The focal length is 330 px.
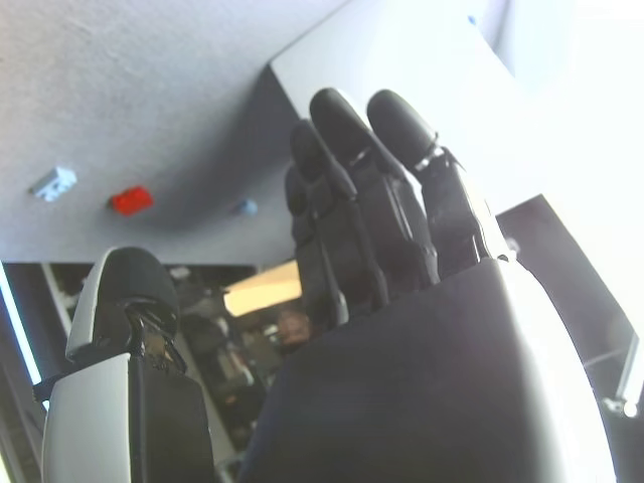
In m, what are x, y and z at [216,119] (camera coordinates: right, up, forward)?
(-0.119, 0.129, 0.308)

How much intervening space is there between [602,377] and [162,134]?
676 mm

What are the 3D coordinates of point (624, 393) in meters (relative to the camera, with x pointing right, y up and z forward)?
(0.406, -0.198, 0.470)

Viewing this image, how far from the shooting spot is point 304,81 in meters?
0.27

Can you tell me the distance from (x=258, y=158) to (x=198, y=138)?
0.09 metres

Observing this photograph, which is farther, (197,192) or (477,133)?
(197,192)

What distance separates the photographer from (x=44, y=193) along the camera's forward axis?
10.64 inches

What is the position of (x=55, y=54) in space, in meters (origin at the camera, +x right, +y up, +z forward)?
(-0.172, 0.121, 0.192)

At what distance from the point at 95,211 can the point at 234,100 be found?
0.19m

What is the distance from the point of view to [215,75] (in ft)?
0.86

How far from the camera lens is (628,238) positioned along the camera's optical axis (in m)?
0.46

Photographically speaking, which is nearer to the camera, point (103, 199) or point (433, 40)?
point (433, 40)

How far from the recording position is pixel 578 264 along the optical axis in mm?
551

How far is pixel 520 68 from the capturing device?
413 mm

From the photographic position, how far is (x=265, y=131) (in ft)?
1.18

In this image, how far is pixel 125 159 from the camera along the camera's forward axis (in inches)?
11.70

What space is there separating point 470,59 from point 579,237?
0.43 m

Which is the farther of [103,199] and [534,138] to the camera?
[103,199]

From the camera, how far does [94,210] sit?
338 mm

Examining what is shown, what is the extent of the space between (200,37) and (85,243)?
0.28m

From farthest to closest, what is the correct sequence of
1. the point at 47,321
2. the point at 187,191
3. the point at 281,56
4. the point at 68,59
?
1. the point at 47,321
2. the point at 187,191
3. the point at 281,56
4. the point at 68,59

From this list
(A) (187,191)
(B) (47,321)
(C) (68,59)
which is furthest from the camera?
(B) (47,321)

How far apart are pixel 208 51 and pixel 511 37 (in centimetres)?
35.6
